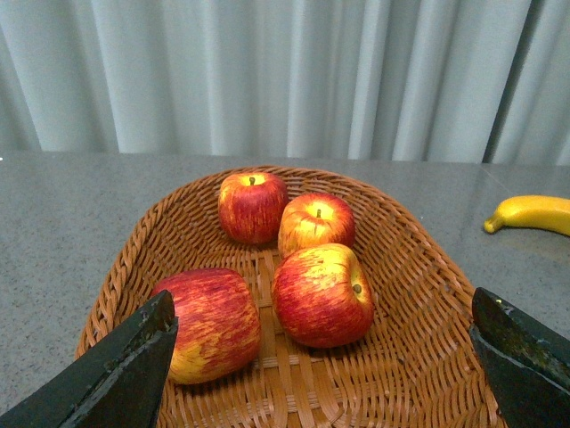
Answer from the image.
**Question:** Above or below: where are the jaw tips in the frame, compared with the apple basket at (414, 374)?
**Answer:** above

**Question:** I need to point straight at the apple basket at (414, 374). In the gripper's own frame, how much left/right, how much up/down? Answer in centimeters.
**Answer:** right 7.5 and down 13.2

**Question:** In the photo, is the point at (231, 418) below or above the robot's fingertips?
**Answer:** below

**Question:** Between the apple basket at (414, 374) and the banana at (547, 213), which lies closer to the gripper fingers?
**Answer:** apple basket

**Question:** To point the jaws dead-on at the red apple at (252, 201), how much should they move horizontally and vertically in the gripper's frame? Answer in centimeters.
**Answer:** left 3.7 and down 7.5

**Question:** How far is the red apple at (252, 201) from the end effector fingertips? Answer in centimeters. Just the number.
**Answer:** 22.1

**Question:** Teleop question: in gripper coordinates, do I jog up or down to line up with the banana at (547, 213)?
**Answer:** down

